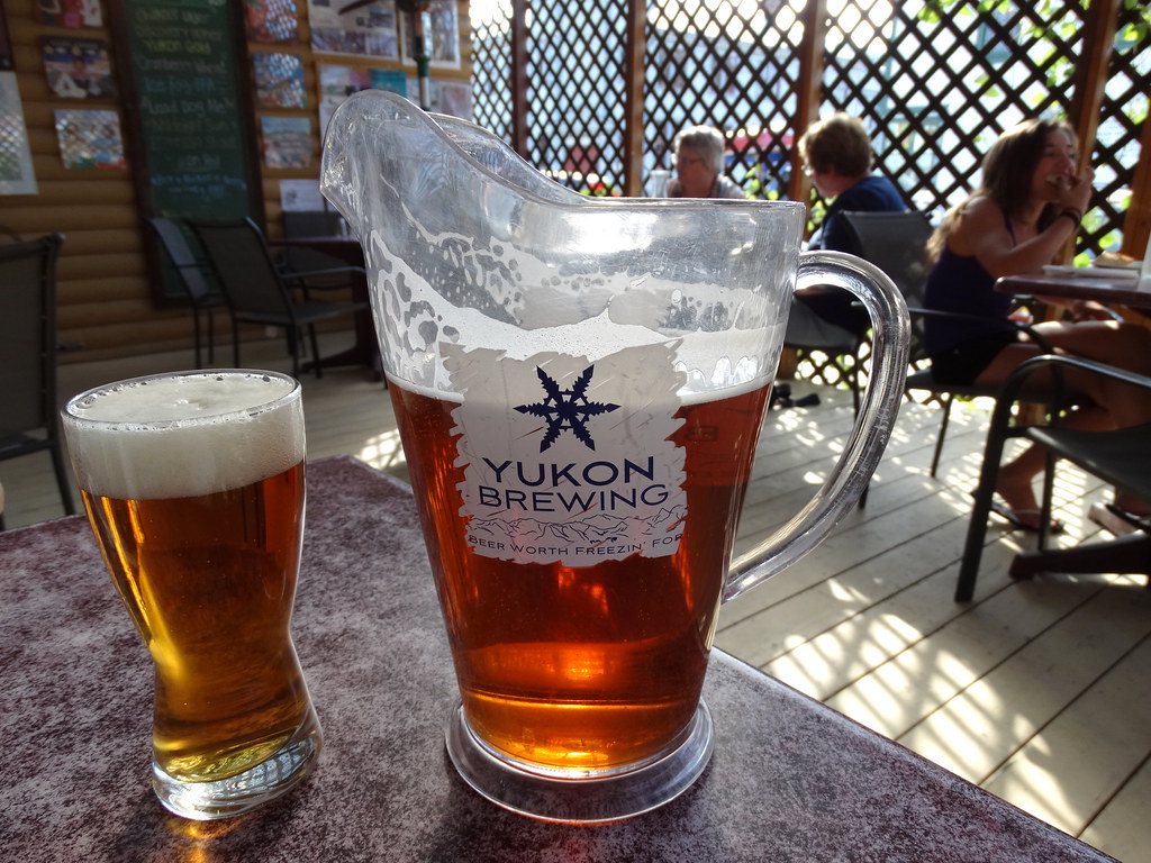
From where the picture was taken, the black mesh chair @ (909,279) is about 2.8 metres away.
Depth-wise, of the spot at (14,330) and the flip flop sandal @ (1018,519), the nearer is the spot at (14,330).
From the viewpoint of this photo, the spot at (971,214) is 2.5 metres away.
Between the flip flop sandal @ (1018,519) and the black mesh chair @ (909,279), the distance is 0.7 metres.
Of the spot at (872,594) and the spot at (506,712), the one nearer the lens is the spot at (506,712).
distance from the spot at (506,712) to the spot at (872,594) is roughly 1.5 metres
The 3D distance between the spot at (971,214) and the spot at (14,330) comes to 2.0 metres.
